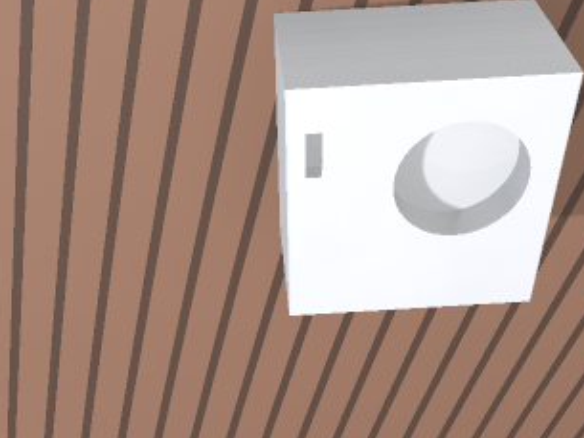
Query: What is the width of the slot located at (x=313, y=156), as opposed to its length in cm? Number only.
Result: 0.5
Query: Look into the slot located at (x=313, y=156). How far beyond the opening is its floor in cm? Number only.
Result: 0.5
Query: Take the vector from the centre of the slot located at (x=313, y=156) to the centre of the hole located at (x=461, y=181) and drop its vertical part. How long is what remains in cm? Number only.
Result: 4.3
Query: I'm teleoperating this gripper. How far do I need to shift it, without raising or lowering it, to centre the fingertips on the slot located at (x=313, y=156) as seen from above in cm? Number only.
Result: 2.6
